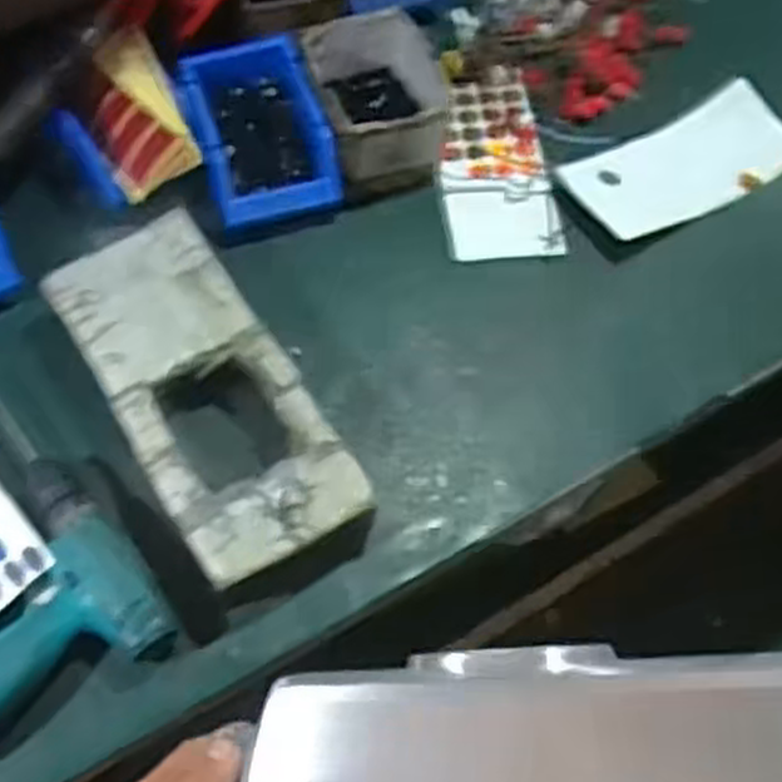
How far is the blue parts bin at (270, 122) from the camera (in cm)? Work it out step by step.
Edge pixels: (235, 44), (288, 219)
True size: about 18.0 cm
Size in the image = sqrt((288 - 235)^2 + (219 - 44)^2) = 183 px
Focal length: about 990 px
Depth = focal length * true size / size in the image = 990 * 18.0 / 183 = 97.4 cm
